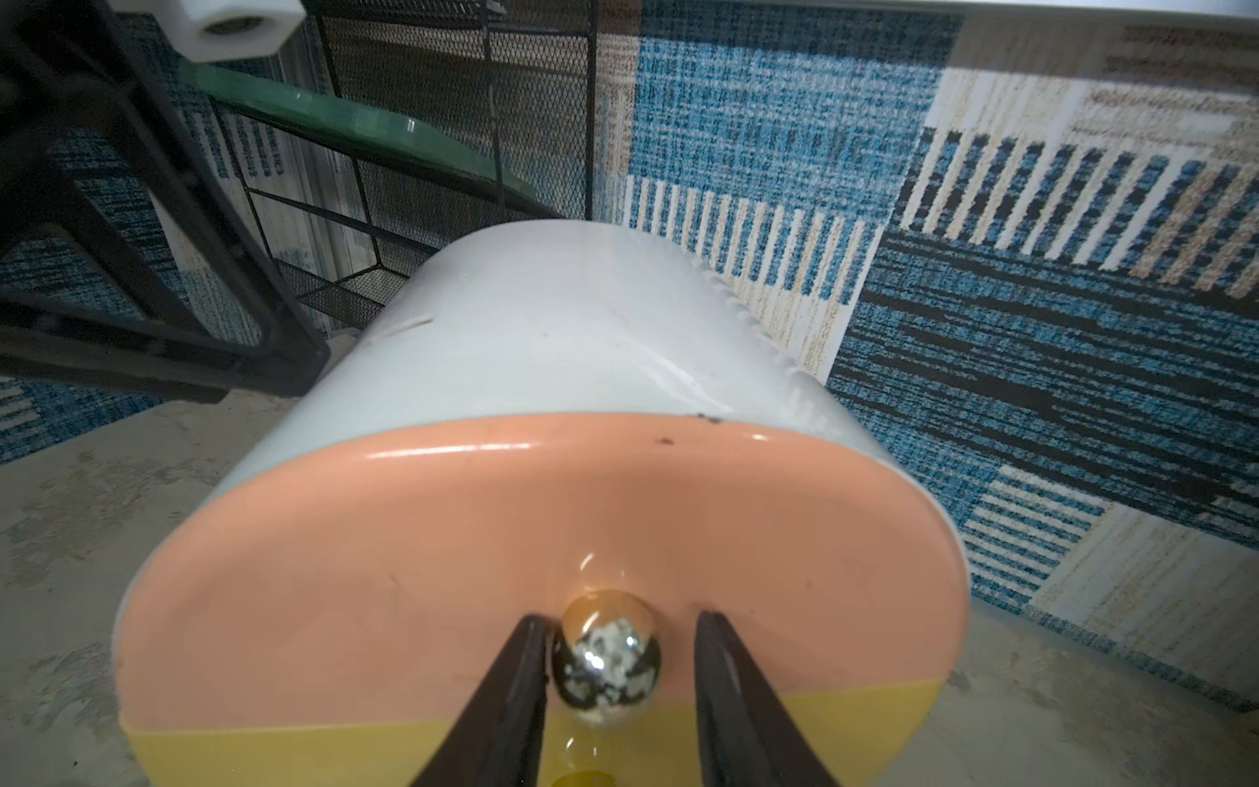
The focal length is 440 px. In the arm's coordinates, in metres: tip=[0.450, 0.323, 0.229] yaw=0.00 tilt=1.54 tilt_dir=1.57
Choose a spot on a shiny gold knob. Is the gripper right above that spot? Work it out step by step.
Shiny gold knob: at (605, 657)
Going straight down, the gripper lands at: (625, 641)
Gap right in the picture ≈ -0.004 m
Gap up in the picture ≈ -0.008 m
Picture right, in the arm's axes = (cos(yaw), sin(yaw)) = (cos(0.00), sin(0.00)) = (1.000, 0.000)
Picture up, in the arm's axes = (-sin(yaw), cos(yaw)) = (0.000, 1.000)
Move = gap right × picture right + gap up × picture up = -0.004 × (1.000, 0.000) + (-0.008) × (0.000, 1.000) = (-0.004, -0.008) m
Goal = tip + move = (0.450, 0.323) + (-0.004, -0.008) = (0.446, 0.315) m
Distance to move = √((-0.004)² + (-0.008)²) = 0.009 m
Lined up (within 0.02 m)? 0.009 < 0.02, so yes
